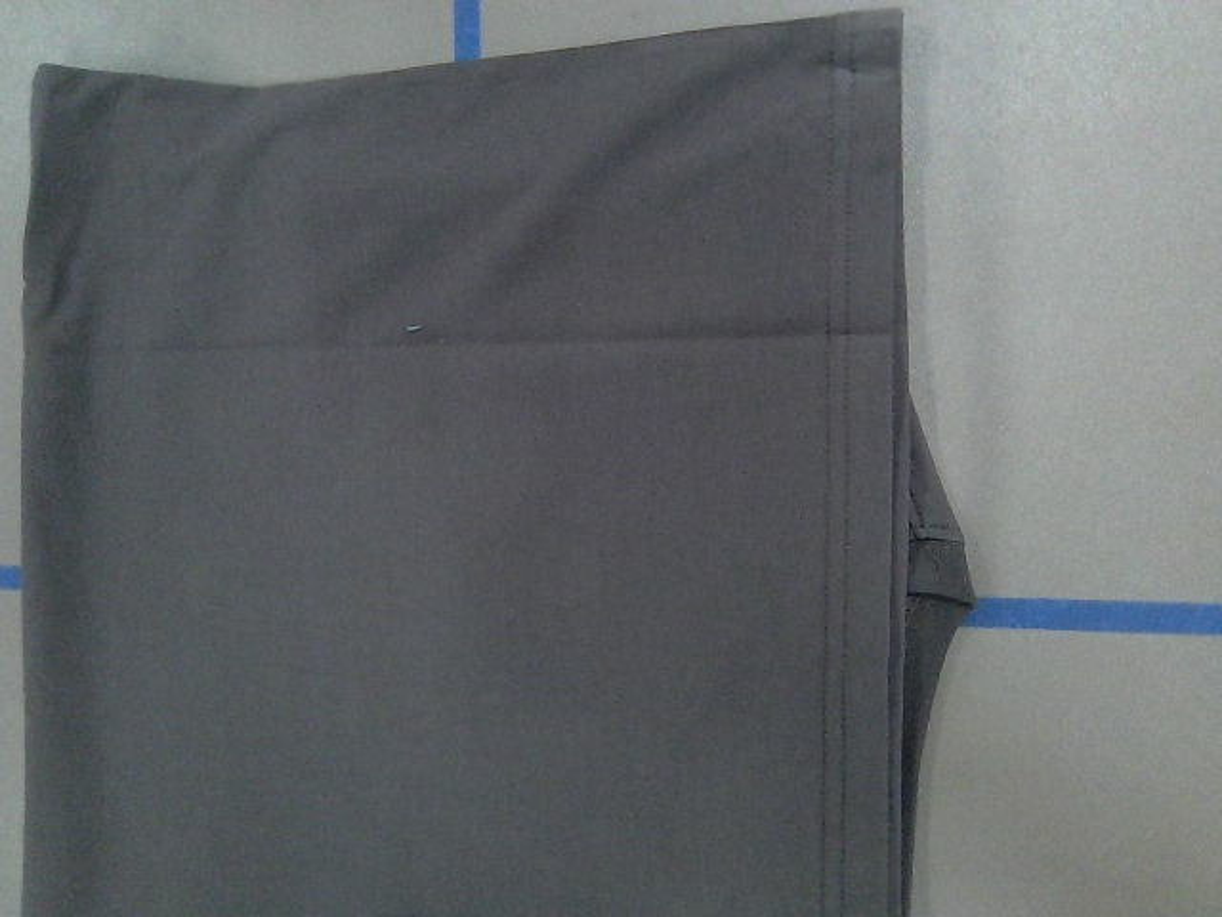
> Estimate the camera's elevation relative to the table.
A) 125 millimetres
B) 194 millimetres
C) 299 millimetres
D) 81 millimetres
C)
